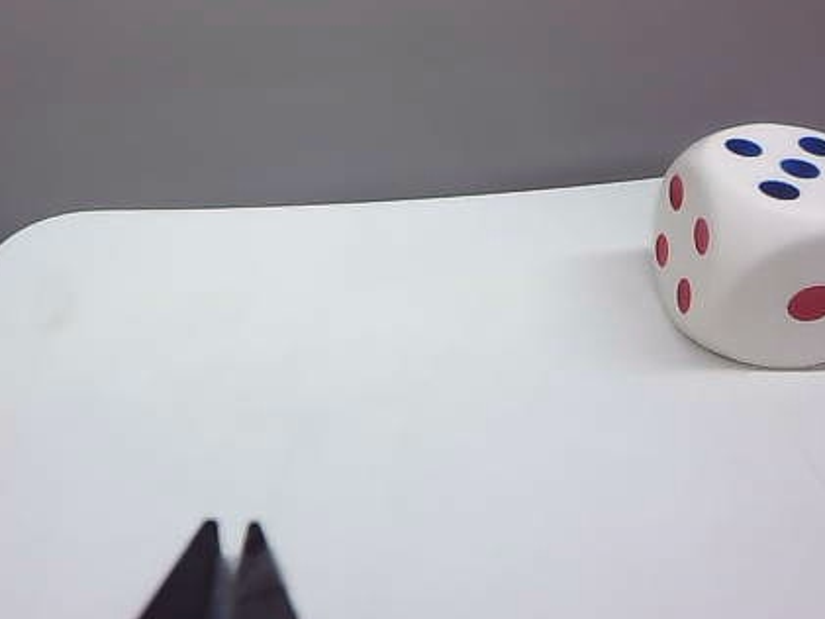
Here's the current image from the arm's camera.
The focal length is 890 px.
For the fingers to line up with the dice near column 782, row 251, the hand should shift twenty centimetres to the right.
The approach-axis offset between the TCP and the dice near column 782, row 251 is twenty-five centimetres.
